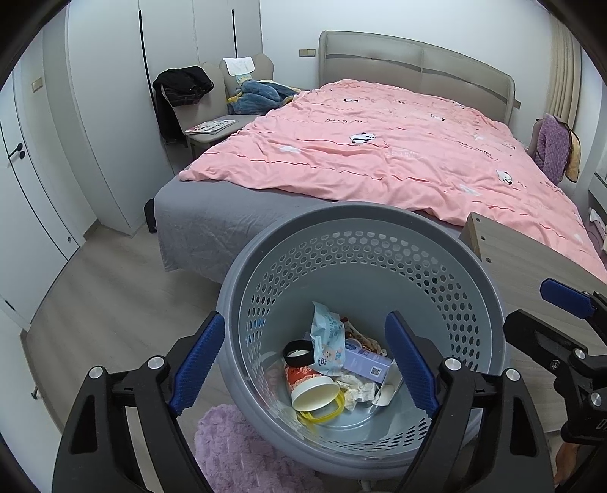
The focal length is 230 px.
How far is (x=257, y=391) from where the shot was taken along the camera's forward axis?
0.436ft

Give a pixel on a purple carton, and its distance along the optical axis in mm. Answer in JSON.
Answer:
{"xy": [370, 361], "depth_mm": 321}

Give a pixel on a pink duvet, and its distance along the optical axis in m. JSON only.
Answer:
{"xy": [380, 151], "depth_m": 0.631}

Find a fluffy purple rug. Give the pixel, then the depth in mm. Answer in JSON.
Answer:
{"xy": [242, 451], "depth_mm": 213}

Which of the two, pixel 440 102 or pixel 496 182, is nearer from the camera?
pixel 496 182

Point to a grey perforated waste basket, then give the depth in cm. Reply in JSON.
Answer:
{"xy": [474, 277], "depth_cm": 20.1}

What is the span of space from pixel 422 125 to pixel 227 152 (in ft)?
2.774

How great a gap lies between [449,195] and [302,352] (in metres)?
0.472

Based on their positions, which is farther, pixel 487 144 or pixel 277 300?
pixel 487 144

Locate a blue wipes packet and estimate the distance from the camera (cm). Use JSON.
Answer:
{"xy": [326, 337], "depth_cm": 31.9}

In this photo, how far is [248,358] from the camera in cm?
16.5

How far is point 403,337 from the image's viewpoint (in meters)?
0.090

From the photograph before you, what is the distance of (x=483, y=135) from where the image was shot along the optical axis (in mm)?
959

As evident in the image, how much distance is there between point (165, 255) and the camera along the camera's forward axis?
71.3 centimetres

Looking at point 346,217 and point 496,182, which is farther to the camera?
point 496,182

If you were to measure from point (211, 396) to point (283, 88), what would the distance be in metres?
1.671

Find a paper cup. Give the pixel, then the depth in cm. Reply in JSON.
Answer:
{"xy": [313, 390], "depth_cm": 28.4}

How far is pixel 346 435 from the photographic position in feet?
0.957

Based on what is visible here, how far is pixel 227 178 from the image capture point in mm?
603

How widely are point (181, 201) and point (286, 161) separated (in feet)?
1.045

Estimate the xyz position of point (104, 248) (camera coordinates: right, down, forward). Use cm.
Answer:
(-135.8, -7.4, 114.5)

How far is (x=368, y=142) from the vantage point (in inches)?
26.67

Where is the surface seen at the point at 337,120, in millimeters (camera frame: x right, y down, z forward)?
(138, -595, 867)
